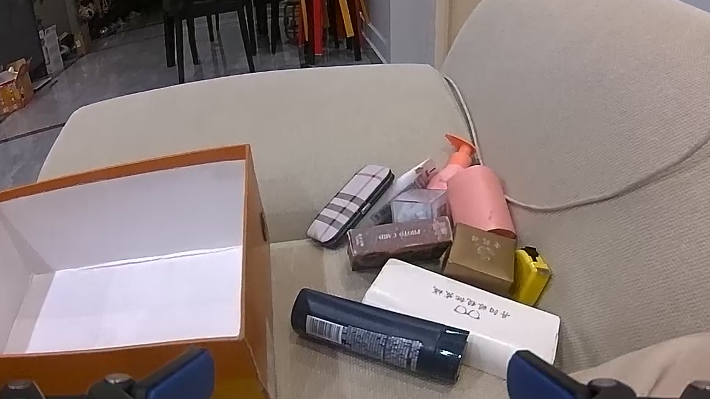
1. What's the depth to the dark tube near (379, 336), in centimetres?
Approximately 33.9 centimetres
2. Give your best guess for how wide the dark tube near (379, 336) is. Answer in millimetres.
Approximately 42 millimetres
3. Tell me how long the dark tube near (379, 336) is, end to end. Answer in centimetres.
Approximately 14.1 centimetres
